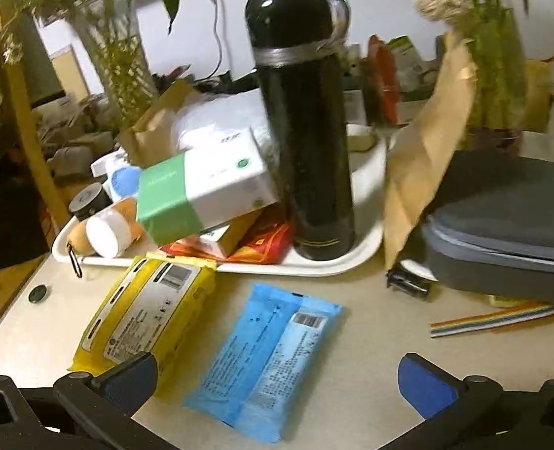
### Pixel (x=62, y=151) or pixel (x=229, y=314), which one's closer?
Pixel (x=229, y=314).

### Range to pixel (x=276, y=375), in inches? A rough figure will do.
10 inches.

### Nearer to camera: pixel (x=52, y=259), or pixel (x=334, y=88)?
Pixel (x=334, y=88).

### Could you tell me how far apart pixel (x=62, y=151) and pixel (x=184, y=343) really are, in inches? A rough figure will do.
31 inches.

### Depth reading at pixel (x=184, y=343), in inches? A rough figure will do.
12 inches.

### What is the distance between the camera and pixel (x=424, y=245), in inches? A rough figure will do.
12 inches.

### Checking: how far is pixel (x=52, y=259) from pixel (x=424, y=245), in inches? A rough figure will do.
19 inches.

